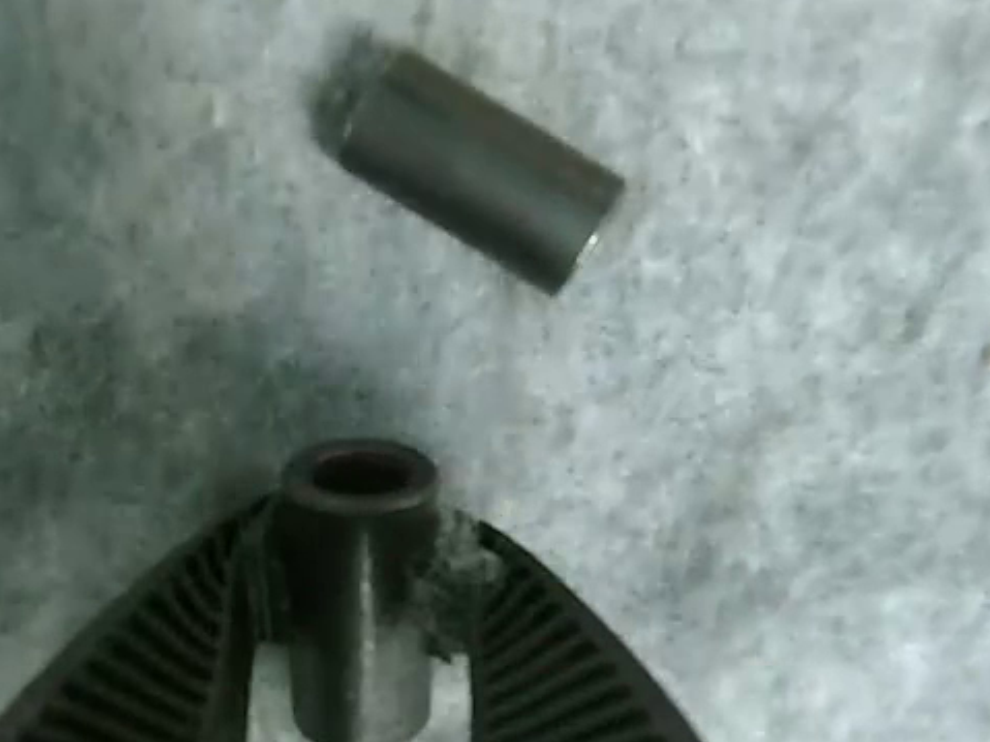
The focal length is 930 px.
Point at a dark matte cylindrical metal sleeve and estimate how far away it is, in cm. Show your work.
Location: (422, 135)
Opposite edges: (358, 97), (593, 240)
Size in the image = sqrt((593 - 358)^2 + (240 - 97)^2) = 275 px
Actual size: about 3.3 cm
Distance from the camera = focal length * actual size / size in the image = 930 * 3.3 / 275 = 11.2 cm
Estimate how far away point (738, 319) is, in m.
0.124
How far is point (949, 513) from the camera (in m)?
0.122
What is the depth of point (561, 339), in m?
0.124
